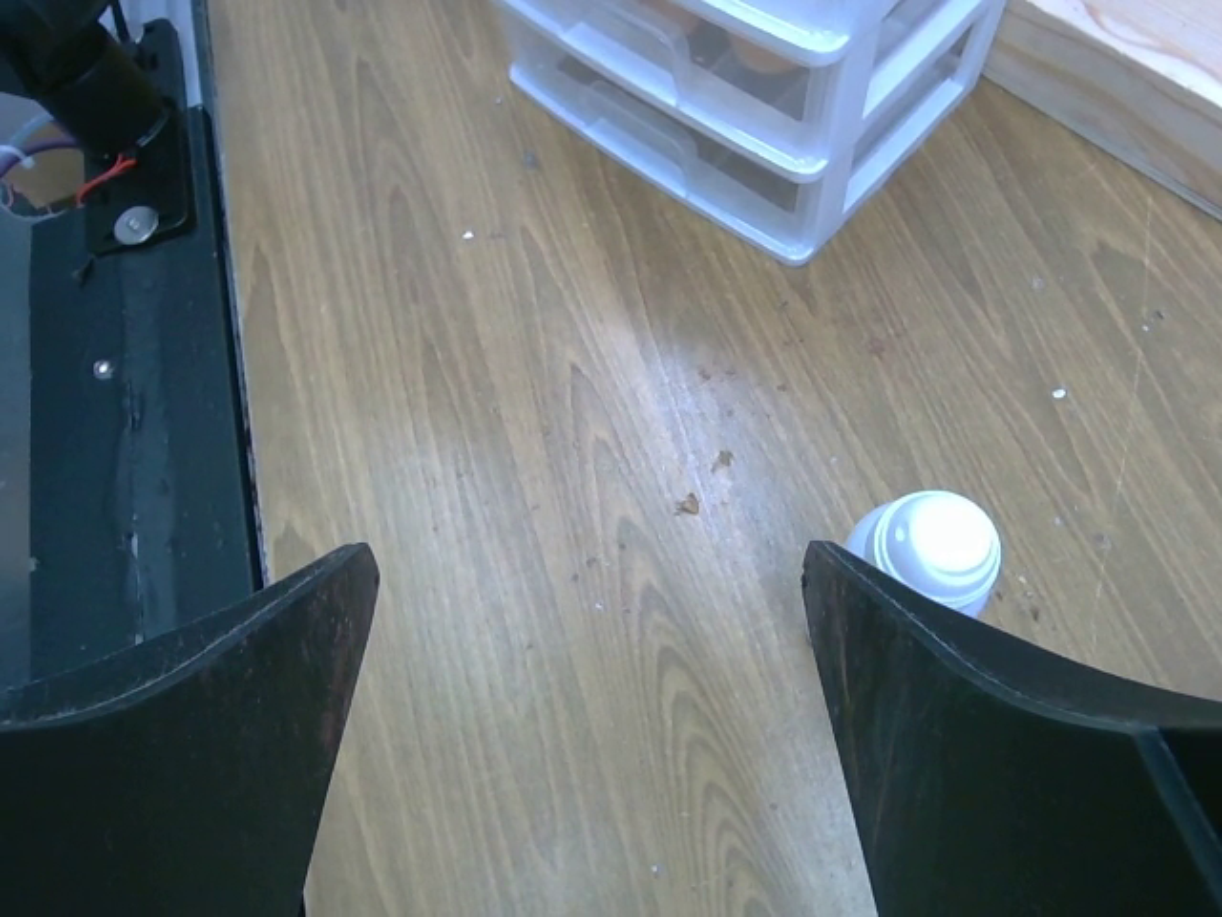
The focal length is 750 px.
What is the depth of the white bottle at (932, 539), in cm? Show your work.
Real span ~ 3.6 cm
Edges: (878, 507), (998, 578)
Apparent span = sqrt((998 - 878)**2 + (578 - 507)**2) = 139 px
Depth = focal length * real span / apparent span = 750 * 3.6 / 139 = 19.4 cm
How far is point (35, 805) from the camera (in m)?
0.06
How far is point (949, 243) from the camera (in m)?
0.40
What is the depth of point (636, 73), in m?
0.37
